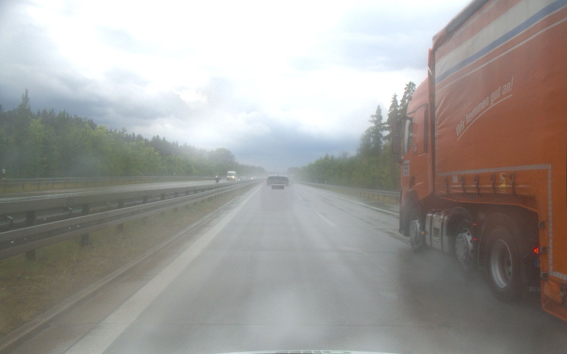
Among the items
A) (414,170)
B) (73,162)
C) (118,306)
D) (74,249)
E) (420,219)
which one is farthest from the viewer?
(73,162)

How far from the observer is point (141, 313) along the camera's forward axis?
17.6ft

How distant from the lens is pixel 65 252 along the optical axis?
312 inches

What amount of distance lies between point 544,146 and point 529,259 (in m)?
1.32

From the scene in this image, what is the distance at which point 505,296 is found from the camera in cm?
592

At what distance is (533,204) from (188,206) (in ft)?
49.8

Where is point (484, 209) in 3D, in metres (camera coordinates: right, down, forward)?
(2.79, 0.48, 6.78)

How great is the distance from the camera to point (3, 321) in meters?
4.81

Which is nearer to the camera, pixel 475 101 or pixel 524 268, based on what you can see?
pixel 524 268

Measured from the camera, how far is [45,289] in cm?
600

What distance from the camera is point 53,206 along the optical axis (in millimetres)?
7396

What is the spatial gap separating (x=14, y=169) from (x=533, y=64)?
124 feet

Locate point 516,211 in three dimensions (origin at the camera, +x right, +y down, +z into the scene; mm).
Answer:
(2573, 398, 5370)

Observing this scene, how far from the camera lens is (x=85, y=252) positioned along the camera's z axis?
818 centimetres

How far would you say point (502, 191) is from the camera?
6137 millimetres

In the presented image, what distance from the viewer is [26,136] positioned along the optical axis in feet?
117

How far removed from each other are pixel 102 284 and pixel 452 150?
5744 millimetres

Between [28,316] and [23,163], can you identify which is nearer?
[28,316]

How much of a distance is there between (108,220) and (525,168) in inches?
292

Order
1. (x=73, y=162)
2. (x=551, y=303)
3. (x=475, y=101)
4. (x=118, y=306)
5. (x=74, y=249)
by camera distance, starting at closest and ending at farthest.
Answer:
(x=551, y=303) → (x=118, y=306) → (x=475, y=101) → (x=74, y=249) → (x=73, y=162)

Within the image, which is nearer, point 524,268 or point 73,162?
point 524,268

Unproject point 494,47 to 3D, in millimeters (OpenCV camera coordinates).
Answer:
(2744, -1596, 6328)

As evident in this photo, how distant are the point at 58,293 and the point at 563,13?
6521 mm
